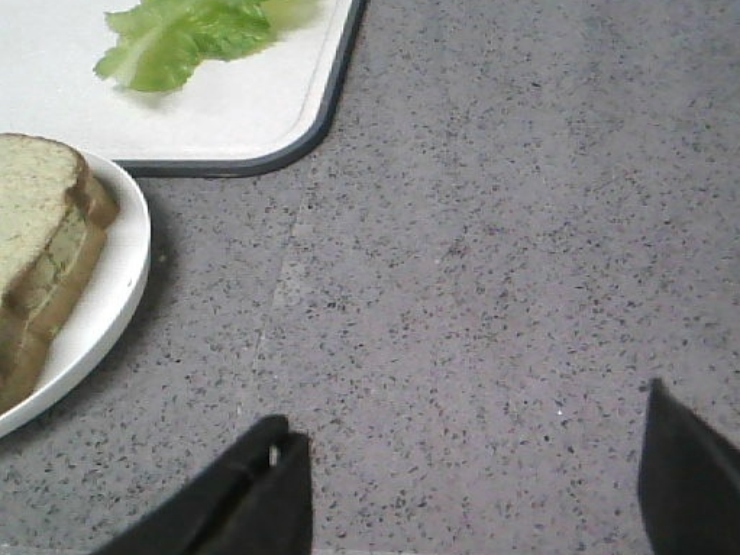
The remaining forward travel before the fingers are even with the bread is 212 millimetres.
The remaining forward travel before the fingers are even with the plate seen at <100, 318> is 197 millimetres.
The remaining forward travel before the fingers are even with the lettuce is 378 millimetres.
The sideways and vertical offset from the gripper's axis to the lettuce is 162 millimetres to the left and 58 millimetres up.
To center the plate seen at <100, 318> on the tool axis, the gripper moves 166 millimetres to the left and 65 millimetres down.
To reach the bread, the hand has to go left.
